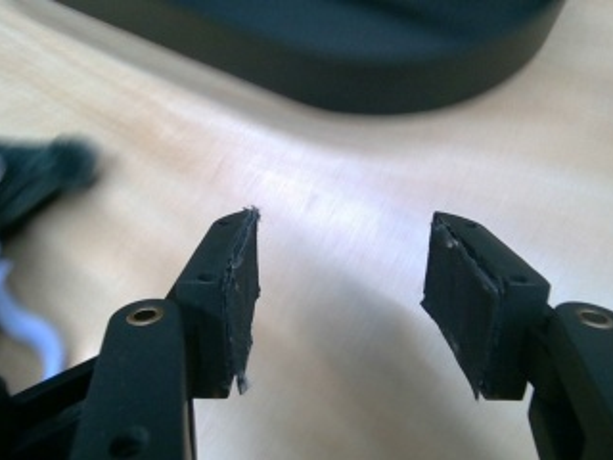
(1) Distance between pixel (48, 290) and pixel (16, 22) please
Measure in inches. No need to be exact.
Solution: Roughly 6 in.
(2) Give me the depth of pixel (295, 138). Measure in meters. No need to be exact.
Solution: Roughly 0.15 m.
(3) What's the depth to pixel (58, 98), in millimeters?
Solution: Roughly 175 mm.
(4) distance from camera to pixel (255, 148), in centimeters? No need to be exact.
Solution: Roughly 15 cm.
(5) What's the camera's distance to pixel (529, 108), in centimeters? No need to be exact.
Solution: Roughly 15 cm.
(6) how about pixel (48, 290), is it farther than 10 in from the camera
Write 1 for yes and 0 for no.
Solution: 0
